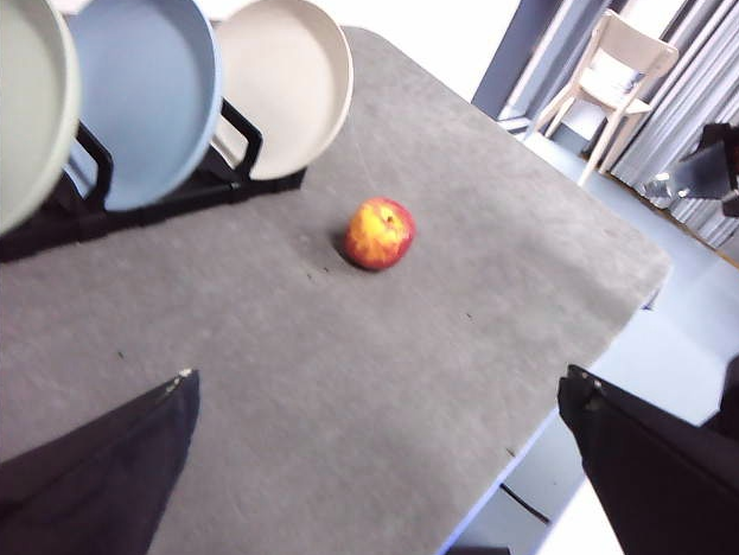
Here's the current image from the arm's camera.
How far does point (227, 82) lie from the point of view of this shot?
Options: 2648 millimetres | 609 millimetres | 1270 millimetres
609 millimetres

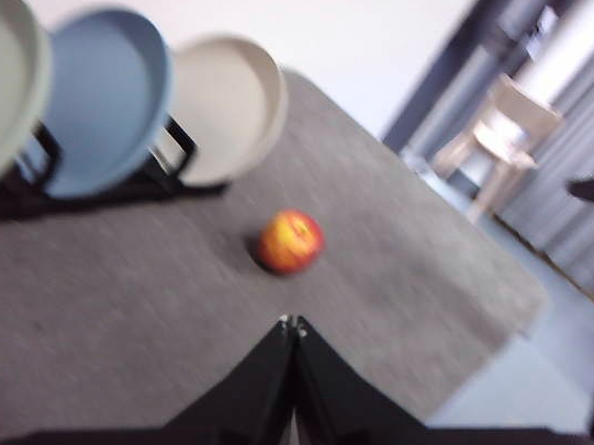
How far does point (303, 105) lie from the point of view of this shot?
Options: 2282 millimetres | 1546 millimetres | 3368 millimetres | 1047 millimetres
1047 millimetres

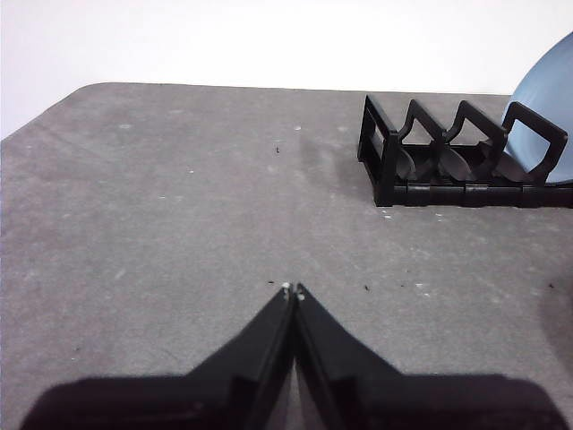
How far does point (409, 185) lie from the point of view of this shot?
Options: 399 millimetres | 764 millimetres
399 millimetres

